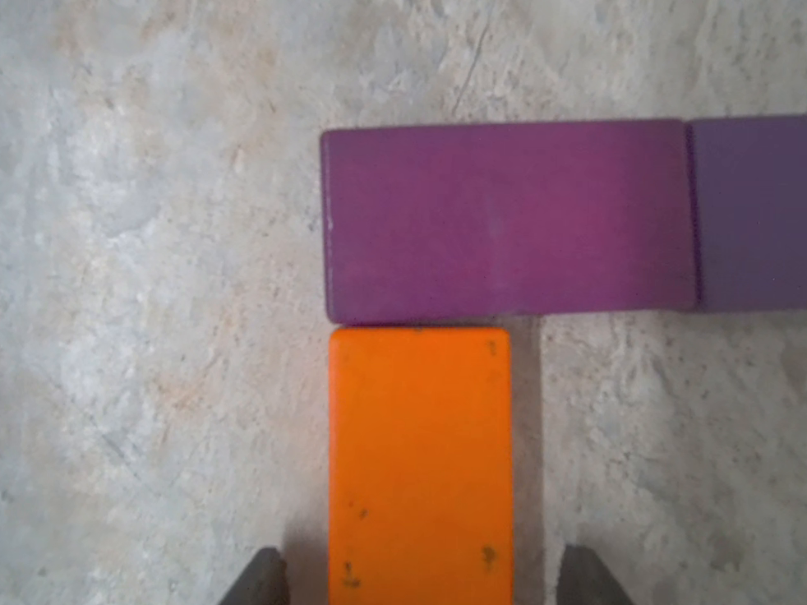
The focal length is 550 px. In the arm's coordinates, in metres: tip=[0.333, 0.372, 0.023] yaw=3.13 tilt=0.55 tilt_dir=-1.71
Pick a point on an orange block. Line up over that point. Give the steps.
Orange block: at (419, 503)
Going straight down, the gripper lands at: (423, 572)
Gap right in the picture ≈ -0.001 m
Gap up in the picture ≈ 0.014 m
Picture right, in the arm's axes = (cos(yaw), sin(yaw)) = (cos(3.13), sin(3.13)) = (-1.000, 0.012)
Picture up, in the arm's axes = (-sin(yaw), cos(yaw)) = (-0.012, -1.000)
Move = gap right × picture right + gap up × picture up = -0.001 × (-1.000, 0.012) + 0.014 × (-0.012, -1.000) = (0.001, -0.014) m
New position = tip + move = (0.333, 0.372) + (0.001, -0.014) = (0.334, 0.358) m
Distance to move = √(0.001² + (-0.014)²) = 0.014 m
Lined up before moving (within 0.02 m)? 0.014 < 0.02, so yes
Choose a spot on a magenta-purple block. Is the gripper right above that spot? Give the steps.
Magenta-purple block: at (509, 220)
Going straight down, the gripper lands at: (423, 572)
Gap right in the picture ≈ 0.013 m
Gap up in the picture ≈ 0.055 m
Picture right, in the arm's axes = (cos(yaw), sin(yaw)) = (cos(3.13), sin(3.13)) = (-1.000, 0.012)
Picture up, in the arm's axes = (-sin(yaw), cos(yaw)) = (-0.012, -1.000)
Move = gap right × picture right + gap up × picture up = 0.013 × (-1.000, 0.012) + 0.055 × (-0.012, -1.000) = (-0.014, -0.055) m
New position = tip + move = (0.333, 0.372) + (-0.014, -0.055) = (0.319, 0.317) m
Distance to move = √((-0.014)² + (-0.055)²) = 0.057 m
Lined up (within 0.02 m)? 0.057 ≥ 0.02, so no
